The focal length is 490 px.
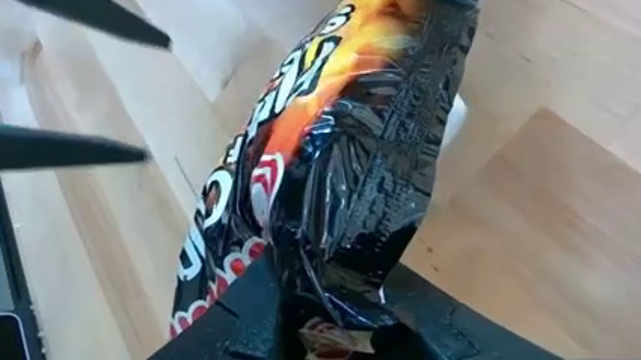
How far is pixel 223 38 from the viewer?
247 millimetres

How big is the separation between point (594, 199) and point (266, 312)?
10.9cm

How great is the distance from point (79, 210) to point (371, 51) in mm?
255

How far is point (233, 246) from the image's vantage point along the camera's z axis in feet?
0.35

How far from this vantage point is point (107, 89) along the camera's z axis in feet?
1.00

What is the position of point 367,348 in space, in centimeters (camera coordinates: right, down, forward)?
(0.8, 2.9, 8.3)

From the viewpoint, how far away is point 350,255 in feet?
0.28

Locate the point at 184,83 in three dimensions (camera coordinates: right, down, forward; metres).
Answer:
(-0.073, -0.052, 0.258)

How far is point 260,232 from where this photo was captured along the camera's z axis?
0.10 meters

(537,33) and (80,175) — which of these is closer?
(537,33)

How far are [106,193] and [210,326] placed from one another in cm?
24.1

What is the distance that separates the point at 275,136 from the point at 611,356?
104 mm

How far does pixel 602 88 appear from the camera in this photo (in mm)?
145

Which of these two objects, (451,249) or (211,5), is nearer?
(451,249)

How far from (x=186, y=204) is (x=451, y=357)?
194 millimetres

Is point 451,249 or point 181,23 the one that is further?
point 181,23

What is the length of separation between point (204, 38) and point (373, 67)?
182 mm

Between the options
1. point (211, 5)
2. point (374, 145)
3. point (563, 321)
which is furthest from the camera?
point (211, 5)

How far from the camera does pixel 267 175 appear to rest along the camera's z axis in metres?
0.09

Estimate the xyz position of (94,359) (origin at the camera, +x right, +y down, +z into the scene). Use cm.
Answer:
(-12.2, 9.7, 25.4)

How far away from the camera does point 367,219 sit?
0.09 meters

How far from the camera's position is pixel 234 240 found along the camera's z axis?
10.5 cm

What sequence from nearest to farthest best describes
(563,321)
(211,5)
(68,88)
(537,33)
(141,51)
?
1. (563,321)
2. (537,33)
3. (211,5)
4. (141,51)
5. (68,88)
